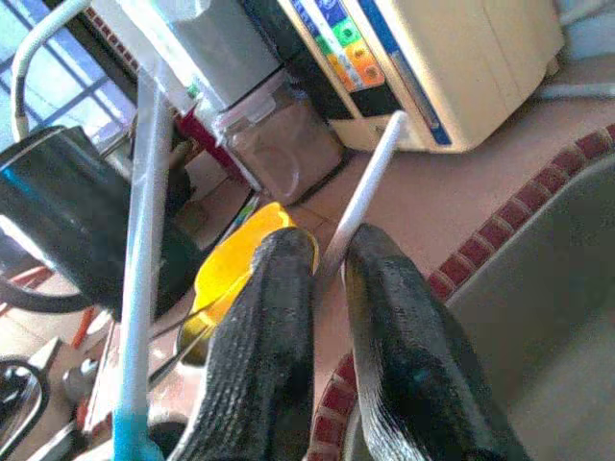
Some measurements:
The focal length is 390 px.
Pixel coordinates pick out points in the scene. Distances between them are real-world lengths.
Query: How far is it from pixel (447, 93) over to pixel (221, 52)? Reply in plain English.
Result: It comes to 0.282 m.
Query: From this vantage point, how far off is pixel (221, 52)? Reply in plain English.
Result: The camera is 0.451 m from pixel (221, 52).
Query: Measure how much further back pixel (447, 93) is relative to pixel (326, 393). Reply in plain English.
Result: Estimated 0.040 m.
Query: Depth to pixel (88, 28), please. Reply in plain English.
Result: That's 0.775 m.
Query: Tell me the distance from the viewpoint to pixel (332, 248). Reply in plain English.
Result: The depth is 0.095 m.
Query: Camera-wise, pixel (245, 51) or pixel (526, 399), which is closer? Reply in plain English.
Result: pixel (526, 399)
